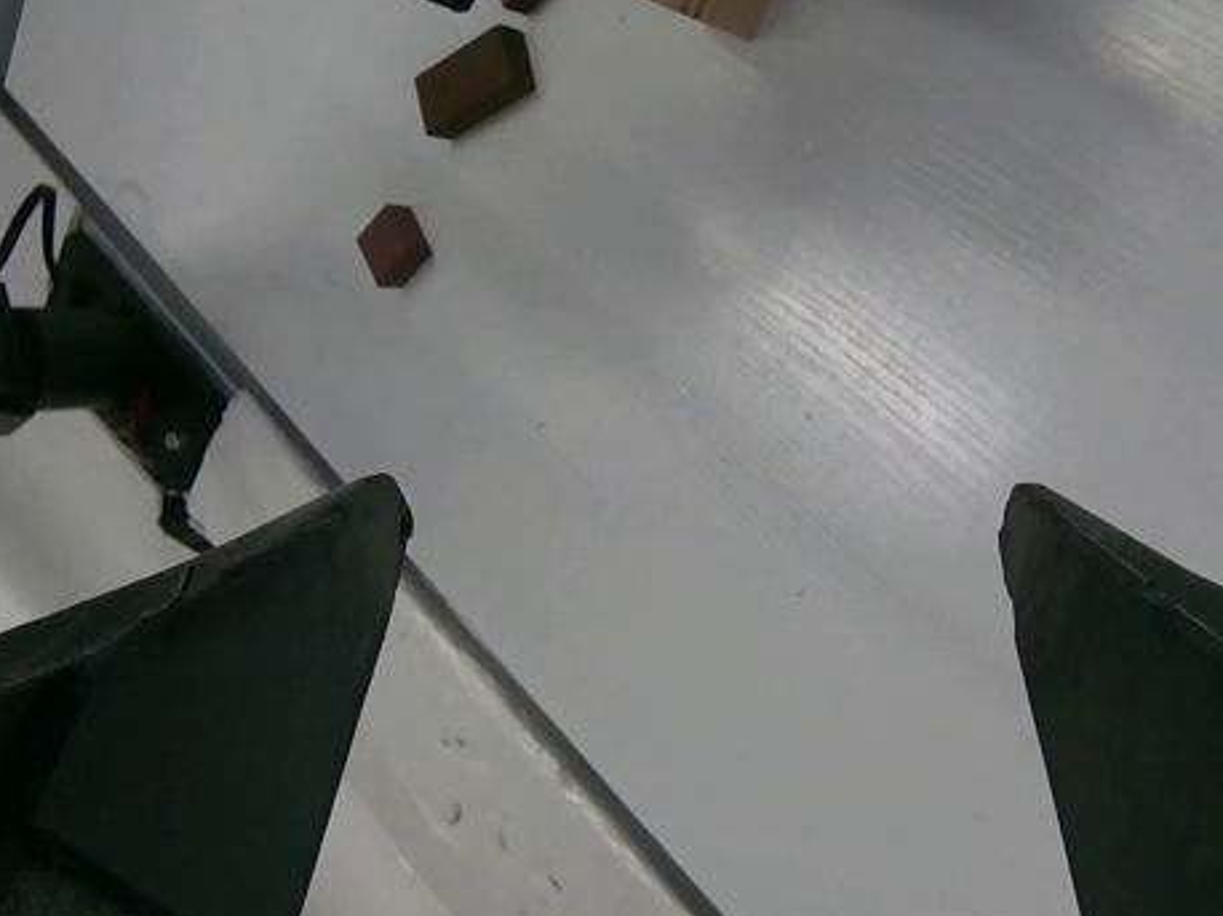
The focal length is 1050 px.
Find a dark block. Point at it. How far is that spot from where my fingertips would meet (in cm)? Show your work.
Where the fingertips would meet: at (699, 501), depth ~ 14.9 cm
Dark block: at (481, 81), depth ~ 46.4 cm
Ahead = object depth - fingertip depth = 46.4 - 14.9 = 31.5 cm
Right of the fingertips ~ -10.8 cm
Down from the fingertips ~ -14.7 cm
Straight-line distance = sqrt(ahead**2 + right**2 + down**2) = sqrt(31.5**2 + (-10.8)**2 + (-14.7)**2) = 36.4 cm
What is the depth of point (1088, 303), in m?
0.34
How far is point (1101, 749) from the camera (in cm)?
10.7
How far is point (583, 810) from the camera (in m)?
0.46
